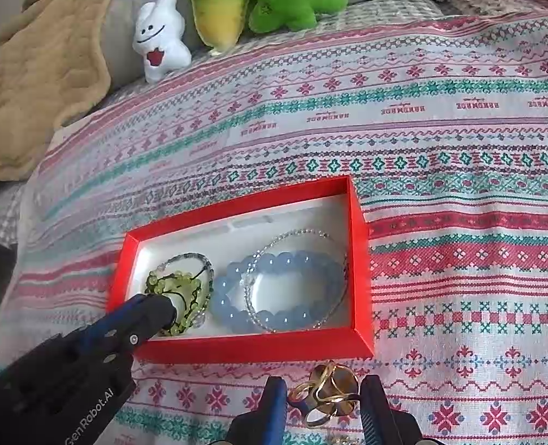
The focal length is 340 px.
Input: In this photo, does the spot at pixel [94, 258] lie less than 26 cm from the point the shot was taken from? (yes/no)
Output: No
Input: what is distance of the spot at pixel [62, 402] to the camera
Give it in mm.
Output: It's 94 mm away.
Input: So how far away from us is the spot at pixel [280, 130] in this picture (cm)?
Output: Roughly 32.3 cm.
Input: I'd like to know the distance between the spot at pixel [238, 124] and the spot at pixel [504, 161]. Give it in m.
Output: roughly 0.261 m
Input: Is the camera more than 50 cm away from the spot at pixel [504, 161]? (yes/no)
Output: No
